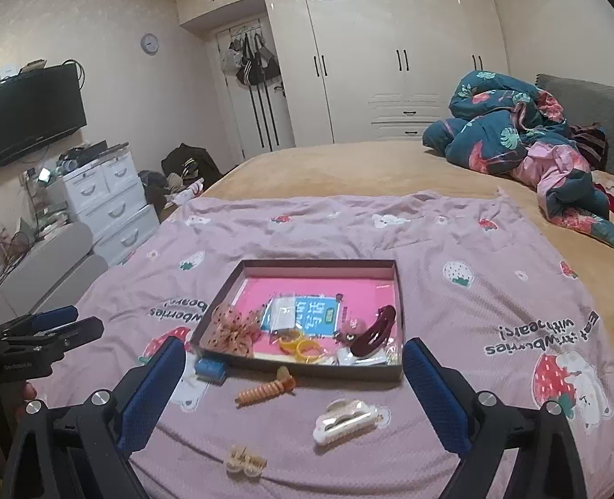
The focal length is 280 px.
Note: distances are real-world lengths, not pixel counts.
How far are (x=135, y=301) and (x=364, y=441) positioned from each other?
0.531 meters

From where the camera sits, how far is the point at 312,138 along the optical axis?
2659mm

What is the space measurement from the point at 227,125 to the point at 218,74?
2.402ft

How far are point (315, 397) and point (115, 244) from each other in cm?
151.0

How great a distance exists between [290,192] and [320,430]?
844 mm

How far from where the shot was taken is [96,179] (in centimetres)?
115.6

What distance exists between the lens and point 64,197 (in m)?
0.989

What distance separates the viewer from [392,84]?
221.0cm

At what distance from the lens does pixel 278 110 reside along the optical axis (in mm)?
3032

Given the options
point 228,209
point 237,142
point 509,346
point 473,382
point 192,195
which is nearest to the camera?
point 473,382

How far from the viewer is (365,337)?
0.338 meters

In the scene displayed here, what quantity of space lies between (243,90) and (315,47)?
1.181 metres

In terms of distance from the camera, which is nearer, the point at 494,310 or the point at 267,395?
the point at 267,395

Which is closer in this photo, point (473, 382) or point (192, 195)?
point (473, 382)

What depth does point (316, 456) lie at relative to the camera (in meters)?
0.237

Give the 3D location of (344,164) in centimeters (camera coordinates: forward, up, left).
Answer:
(123.2, 39.5, -17.4)

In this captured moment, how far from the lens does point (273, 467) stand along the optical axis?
0.229 m

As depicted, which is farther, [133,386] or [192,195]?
[192,195]

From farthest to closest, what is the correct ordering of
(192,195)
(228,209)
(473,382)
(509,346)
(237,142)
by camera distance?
1. (237,142)
2. (192,195)
3. (228,209)
4. (509,346)
5. (473,382)

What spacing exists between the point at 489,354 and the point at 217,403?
38.2cm

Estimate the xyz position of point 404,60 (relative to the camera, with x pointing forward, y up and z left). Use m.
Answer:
(2.042, 1.814, -0.945)

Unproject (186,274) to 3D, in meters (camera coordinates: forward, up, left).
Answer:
(0.576, -0.054, 0.271)

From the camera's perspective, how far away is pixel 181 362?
0.101 m
